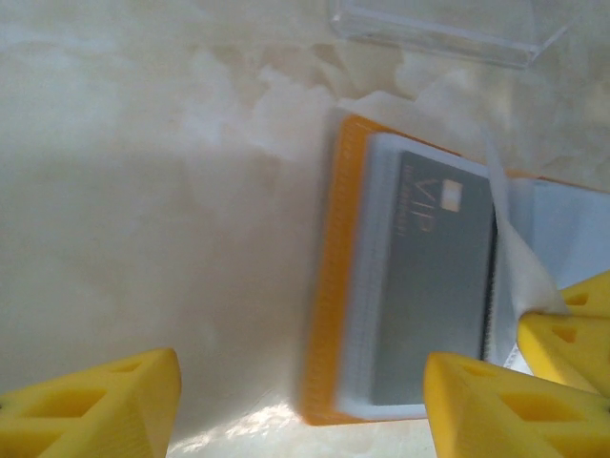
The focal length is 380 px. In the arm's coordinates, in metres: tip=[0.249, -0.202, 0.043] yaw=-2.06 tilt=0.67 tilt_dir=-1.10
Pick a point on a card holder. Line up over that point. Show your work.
Card holder: pixel (329, 286)
Going straight down, the gripper lands at: (261, 344)
Offset right in the picture ≈ 0.021 m
Offset up in the picture ≈ 0.018 m
Picture right, in the arm's axes = (cos(yaw), sin(yaw)) = (cos(-2.06), sin(-2.06)) = (-0.470, -0.883)
Picture up, in the arm's axes = (-sin(yaw), cos(yaw)) = (0.883, -0.470)
Move = offset right × picture right + offset up × picture up = 0.021 × (-0.470, -0.883) + 0.018 × (0.883, -0.470) = (0.006, -0.027) m
Target = tip + move = (0.249, -0.202) + (0.006, -0.027) = (0.255, -0.229) m
Distance to move = √(0.006² + (-0.027)²) = 0.028 m
Lined up before moving (within 0.02 m)? 0.028 ≥ 0.02, so no
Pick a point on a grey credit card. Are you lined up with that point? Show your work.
Grey credit card: pixel (443, 277)
Going straight down, the gripper lands at: (261, 344)
Offset right in the picture ≈ 0.062 m
Offset up in the picture ≈ 0.022 m
Picture right, in the arm's axes = (cos(yaw), sin(yaw)) = (cos(-2.06), sin(-2.06)) = (-0.470, -0.883)
Picture up, in the arm's axes = (-sin(yaw), cos(yaw)) = (0.883, -0.470)
Move = offset right × picture right + offset up × picture up = 0.062 × (-0.470, -0.883) + 0.022 × (0.883, -0.470) = (-0.010, -0.065) m
Target = tip + move = (0.249, -0.202) + (-0.010, -0.065) = (0.239, -0.267) m
Distance to move = √((-0.010)² + (-0.065)²) = 0.066 m
Lined up (within 0.02 m)? 0.066 ≥ 0.02, so no
